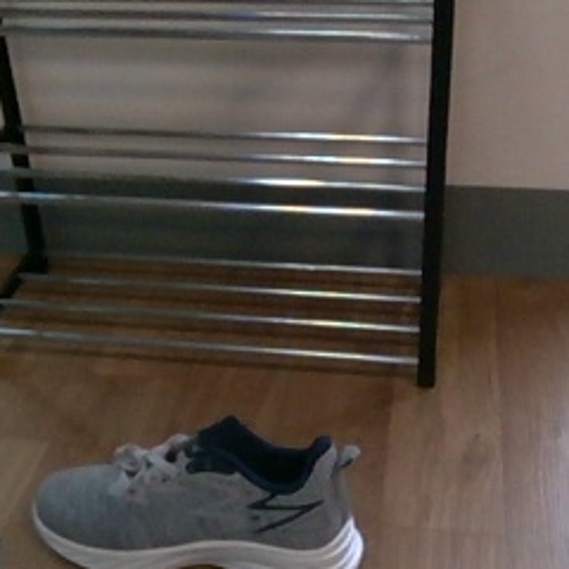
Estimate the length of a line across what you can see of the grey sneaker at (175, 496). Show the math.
Physical size ≈ 26.0 cm
Opposite edges: (44, 483), (353, 515)
Size in pixels = √((353 − 44)² + (515 − 483)²) = 311 px
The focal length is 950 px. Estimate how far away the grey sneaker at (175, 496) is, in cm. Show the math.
Depth = focal length × physical size ÷ size in pixels = 950 × 26.0 ÷ 311 = 79.4 cm
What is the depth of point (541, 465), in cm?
87.5
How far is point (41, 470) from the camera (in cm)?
87.8
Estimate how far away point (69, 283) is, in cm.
117.9
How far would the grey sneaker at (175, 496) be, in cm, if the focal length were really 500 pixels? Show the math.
Depth = focal length × physical size ÷ size in pixels = 500 × 26.0 ÷ 311 = 41.8 cm
